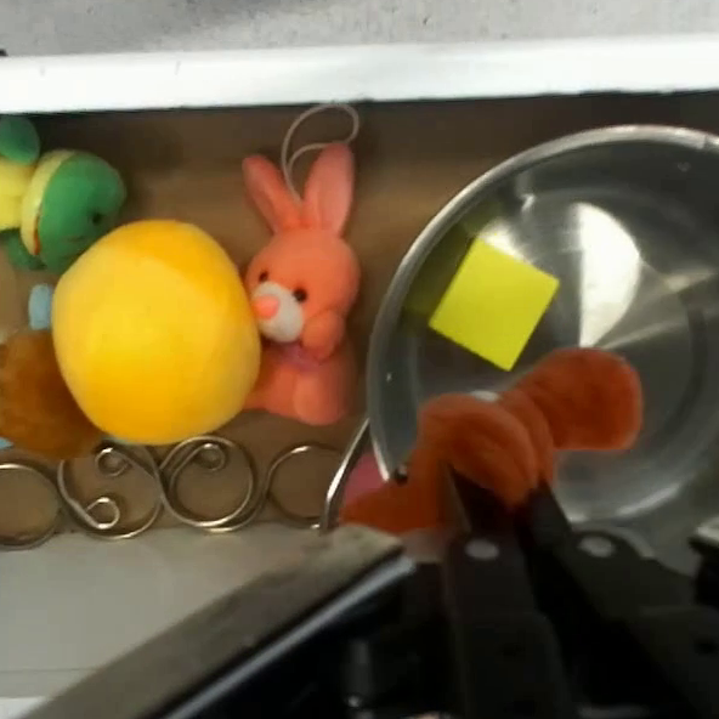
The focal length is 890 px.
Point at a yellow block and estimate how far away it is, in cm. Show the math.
Location: (493, 301)
Endpoints: (467, 349), (519, 259)
Span in pixels = √((519 − 467)² + (349 − 259)²) = 104 px
Real span ≈ 2.9 cm
Distance from the camera = focal length × real span ÷ span in pixels = 890 × 2.9 ÷ 104 = 24.8 cm
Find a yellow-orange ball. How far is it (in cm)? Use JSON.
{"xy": [154, 330], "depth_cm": 23.9}
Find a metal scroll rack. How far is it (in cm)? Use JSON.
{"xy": [114, 492], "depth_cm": 32.6}
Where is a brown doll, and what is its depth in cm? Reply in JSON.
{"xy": [582, 398], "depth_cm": 17.3}
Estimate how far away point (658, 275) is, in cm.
29.0
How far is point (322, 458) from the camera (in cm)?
31.9
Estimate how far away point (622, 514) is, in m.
0.303
